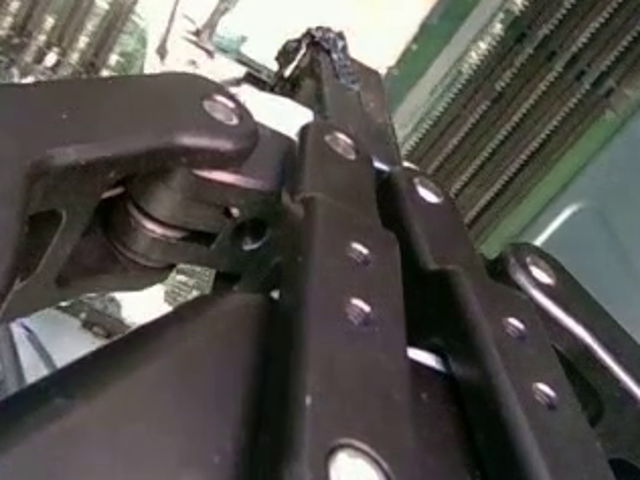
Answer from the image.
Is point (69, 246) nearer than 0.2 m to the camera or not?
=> Yep
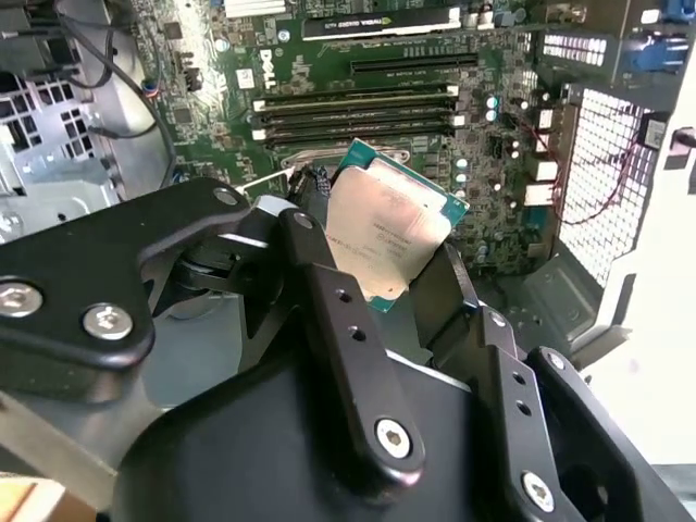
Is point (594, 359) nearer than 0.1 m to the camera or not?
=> Nope
